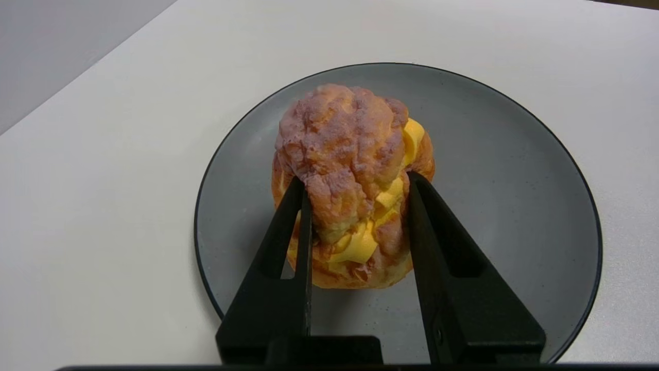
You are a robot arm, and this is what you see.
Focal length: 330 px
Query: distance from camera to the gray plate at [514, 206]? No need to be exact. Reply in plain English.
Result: From the look of it, the gray plate at [514, 206] is 20 cm from the camera.
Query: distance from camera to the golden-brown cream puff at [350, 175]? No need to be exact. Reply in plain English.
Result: From the look of it, the golden-brown cream puff at [350, 175] is 11 cm from the camera.
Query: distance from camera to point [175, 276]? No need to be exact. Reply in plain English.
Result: From the look of it, point [175, 276] is 20 cm from the camera.
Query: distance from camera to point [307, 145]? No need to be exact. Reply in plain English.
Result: From the look of it, point [307, 145] is 11 cm from the camera.
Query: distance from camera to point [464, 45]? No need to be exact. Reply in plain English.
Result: From the look of it, point [464, 45] is 30 cm from the camera.
